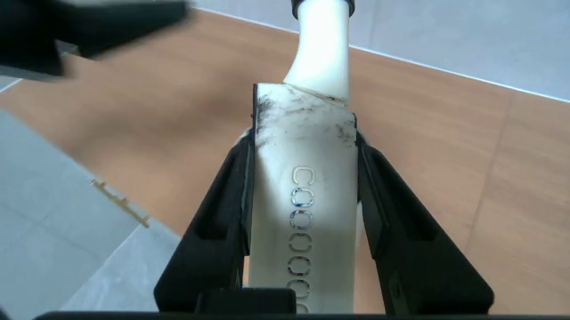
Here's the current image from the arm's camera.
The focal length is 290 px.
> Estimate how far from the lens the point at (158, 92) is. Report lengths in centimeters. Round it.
I'd say 74 centimeters.
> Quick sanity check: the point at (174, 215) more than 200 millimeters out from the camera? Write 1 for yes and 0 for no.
1
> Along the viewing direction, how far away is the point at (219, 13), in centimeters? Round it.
That's 92 centimeters.
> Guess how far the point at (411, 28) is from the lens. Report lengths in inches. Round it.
24 inches.
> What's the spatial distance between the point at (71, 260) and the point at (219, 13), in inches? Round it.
Straight line: 42 inches.
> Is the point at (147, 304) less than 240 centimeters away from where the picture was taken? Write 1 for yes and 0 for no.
1
